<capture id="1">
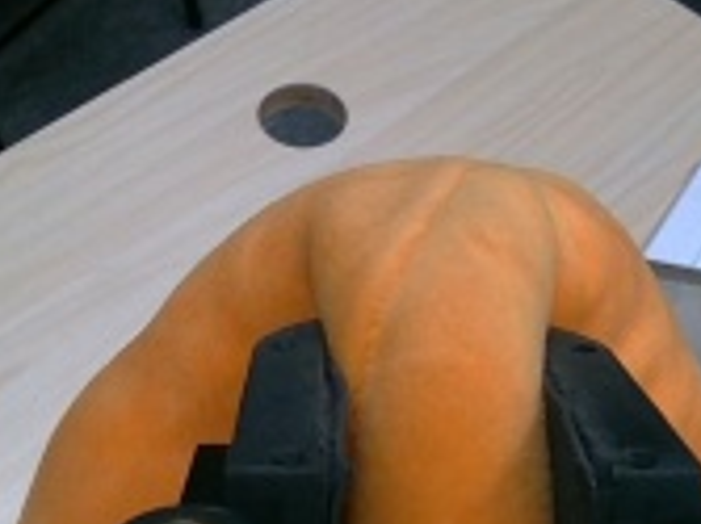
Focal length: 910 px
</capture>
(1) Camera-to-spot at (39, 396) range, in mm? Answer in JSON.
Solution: {"estimate_mm": 406}
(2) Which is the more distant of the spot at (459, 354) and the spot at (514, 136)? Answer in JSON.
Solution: {"estimate": "spot at (514, 136)"}
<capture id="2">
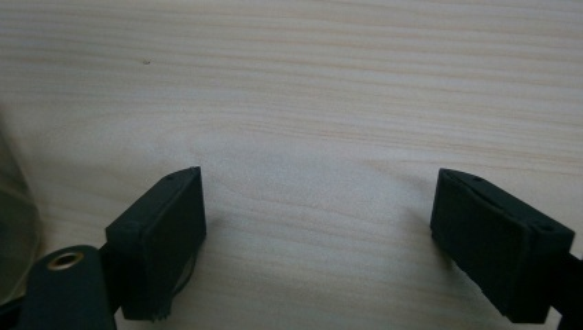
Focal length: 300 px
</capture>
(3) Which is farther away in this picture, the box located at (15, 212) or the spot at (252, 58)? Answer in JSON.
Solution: {"estimate": "spot at (252, 58)"}
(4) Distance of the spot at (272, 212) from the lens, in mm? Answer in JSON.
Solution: {"estimate_mm": 102}
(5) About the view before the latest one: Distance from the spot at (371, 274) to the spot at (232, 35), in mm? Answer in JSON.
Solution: {"estimate_mm": 481}
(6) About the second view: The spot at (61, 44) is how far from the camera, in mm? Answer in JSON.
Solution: {"estimate_mm": 150}
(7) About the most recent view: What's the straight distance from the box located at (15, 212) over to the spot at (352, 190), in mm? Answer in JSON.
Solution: {"estimate_mm": 120}
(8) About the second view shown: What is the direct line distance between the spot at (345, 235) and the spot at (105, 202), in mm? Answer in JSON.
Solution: {"estimate_mm": 86}
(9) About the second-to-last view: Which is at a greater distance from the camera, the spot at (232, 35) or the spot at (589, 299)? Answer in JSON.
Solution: {"estimate": "spot at (232, 35)"}
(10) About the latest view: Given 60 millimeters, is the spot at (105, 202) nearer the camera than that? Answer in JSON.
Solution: {"estimate": false}
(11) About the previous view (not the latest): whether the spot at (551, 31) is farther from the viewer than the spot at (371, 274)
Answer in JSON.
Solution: {"estimate": true}
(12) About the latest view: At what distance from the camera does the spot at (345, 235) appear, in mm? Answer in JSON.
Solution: {"estimate_mm": 100}
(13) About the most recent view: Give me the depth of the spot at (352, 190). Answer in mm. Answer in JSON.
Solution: {"estimate_mm": 108}
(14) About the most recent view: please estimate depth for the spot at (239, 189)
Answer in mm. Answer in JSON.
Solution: {"estimate_mm": 107}
